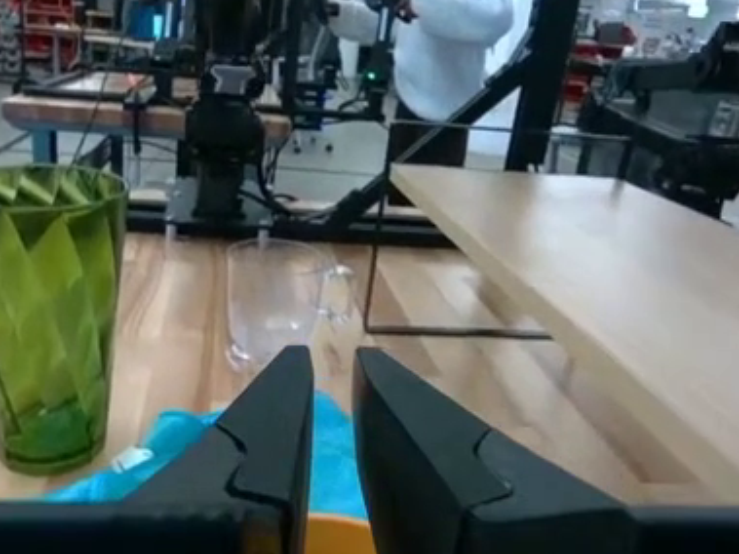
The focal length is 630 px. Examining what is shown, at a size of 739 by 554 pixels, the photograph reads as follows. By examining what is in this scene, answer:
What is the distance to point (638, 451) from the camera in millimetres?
449

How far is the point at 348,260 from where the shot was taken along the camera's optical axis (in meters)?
0.720

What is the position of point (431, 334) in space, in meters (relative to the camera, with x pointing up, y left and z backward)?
(-0.050, -0.052, -0.570)

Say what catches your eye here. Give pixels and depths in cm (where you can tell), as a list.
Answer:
- green tumbler (39, 311): 29.7 cm
- small clear glass (279, 299)

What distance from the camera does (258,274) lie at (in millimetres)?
623

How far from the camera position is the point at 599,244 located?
1.218 ft

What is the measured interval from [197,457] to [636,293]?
10.89 inches

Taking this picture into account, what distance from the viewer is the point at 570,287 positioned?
29.4 cm

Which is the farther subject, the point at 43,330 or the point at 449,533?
the point at 43,330

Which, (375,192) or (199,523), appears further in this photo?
(375,192)

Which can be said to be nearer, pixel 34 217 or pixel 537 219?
pixel 34 217

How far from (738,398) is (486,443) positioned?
0.183 meters

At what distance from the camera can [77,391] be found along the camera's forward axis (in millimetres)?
327

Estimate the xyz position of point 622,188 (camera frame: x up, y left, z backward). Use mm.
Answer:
(69, -192, -514)

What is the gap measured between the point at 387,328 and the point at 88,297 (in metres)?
0.305

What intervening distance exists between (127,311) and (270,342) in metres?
0.132

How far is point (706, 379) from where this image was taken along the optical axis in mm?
232

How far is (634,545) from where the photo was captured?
3.9 centimetres
